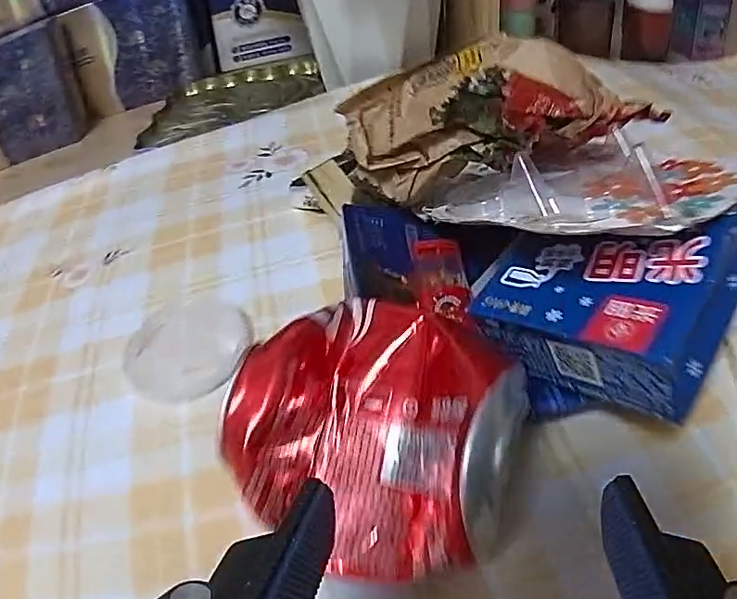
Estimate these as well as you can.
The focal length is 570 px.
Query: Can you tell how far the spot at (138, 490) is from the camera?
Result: 0.224 meters
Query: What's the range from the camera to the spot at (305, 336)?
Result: 0.201 meters
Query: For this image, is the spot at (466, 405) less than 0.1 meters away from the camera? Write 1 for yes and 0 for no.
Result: 0
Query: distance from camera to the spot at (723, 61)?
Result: 0.586 meters
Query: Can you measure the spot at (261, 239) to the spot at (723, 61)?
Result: 0.625 meters
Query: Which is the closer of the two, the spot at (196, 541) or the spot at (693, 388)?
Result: The spot at (693, 388)
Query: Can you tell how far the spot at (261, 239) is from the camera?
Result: 0.355 meters
